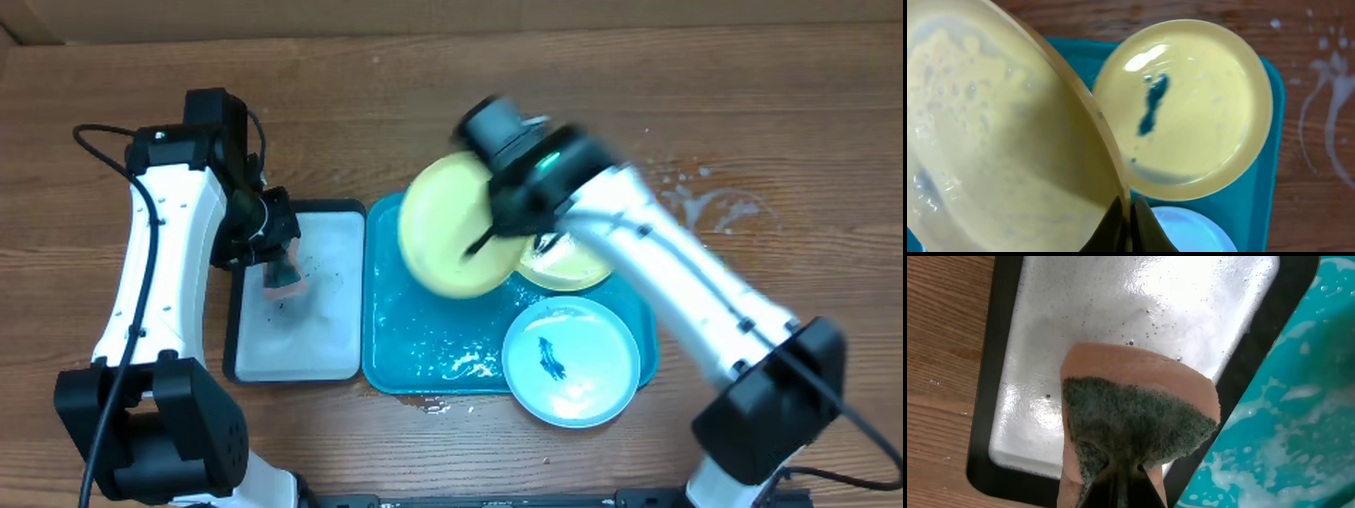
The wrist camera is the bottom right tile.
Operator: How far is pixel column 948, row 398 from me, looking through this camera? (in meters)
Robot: 0.225 meters.
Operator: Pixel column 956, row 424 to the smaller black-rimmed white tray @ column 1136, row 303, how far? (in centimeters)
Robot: 20.2 centimeters.
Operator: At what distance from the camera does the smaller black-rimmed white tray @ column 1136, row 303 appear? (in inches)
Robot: 7.7 inches.
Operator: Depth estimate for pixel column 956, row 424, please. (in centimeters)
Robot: 23.7 centimeters.
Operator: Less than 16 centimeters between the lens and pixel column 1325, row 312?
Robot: No.
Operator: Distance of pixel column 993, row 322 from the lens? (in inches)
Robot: 7.0 inches.
